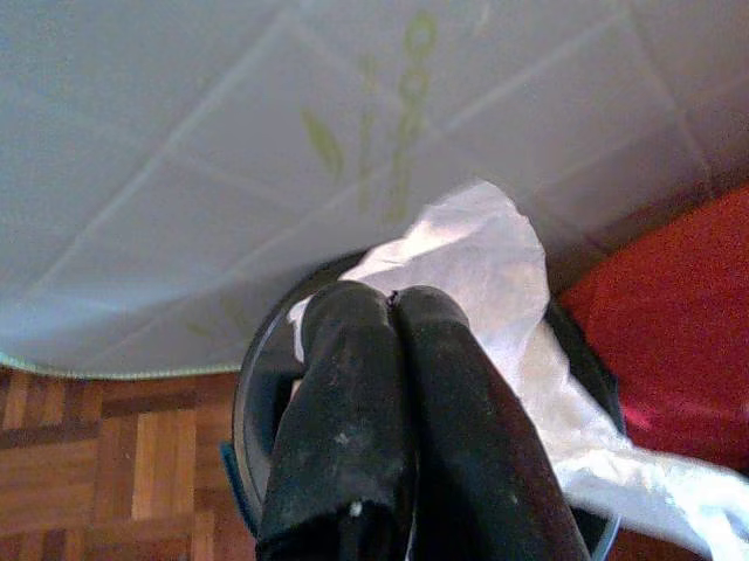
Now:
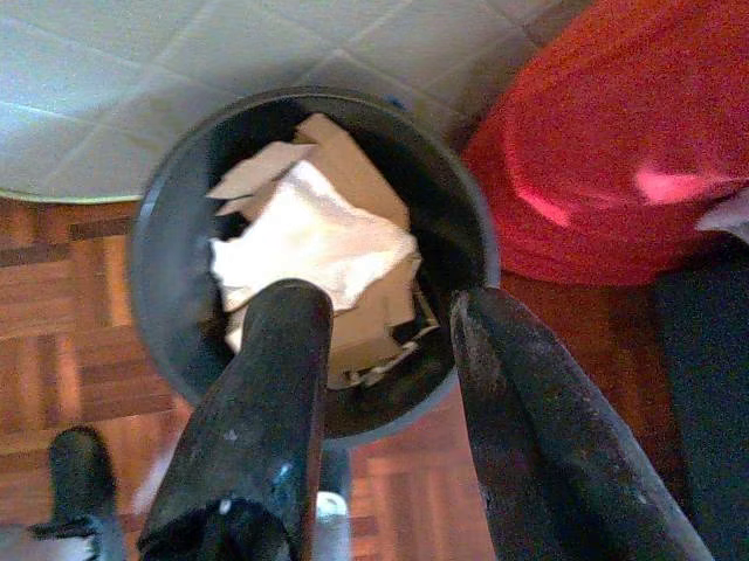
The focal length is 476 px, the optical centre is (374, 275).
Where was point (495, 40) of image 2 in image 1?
[562, 247]
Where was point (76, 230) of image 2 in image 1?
[108, 408]
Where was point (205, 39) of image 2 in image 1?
[287, 250]
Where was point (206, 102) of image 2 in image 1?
[272, 298]
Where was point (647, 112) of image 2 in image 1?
out of view
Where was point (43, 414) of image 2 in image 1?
out of view
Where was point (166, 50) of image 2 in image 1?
[248, 260]
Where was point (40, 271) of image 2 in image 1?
[63, 452]
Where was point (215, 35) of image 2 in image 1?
[298, 248]
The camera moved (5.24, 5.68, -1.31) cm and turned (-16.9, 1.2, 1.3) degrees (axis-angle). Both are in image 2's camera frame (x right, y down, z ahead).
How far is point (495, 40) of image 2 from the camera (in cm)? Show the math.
Same point in image 1: (562, 247)
Lens distortion: small
With the camera's turn undone = (562, 247) rotated by (16.9, -1.2, -1.3) degrees = (560, 96)
Parallax in x = 560 - 495 = 65 px
Pixels from centre = 560 - 374 = 186 px
Depth = (focal length × move right - pixels from centre × move ahead) / parallax = (476 × 5.24 - 186 × (-1.31)) / 65 = (2494.24 - (-243.66)) / 65 = 2737.9 / 65 = 42.1 cm
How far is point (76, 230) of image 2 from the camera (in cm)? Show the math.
Same point in image 1: (108, 408)
Lens distortion: small
With the camera's turn undone = (108, 408) rotated by (16.9, -1.2, -1.3) degrees = (107, 271)
Parallax in y = 271 - 230 = 41 px
Pixels from centre = 271 - 275 = -4 px
Depth = (focal length × move down - pixels from centre × move ahead) / parallax = (476 × 5.68 - (-4) × (-1.31)) / 41 = (2703.68 - 5.24) / 41 = 2698.44 / 41 = 65.8 cm
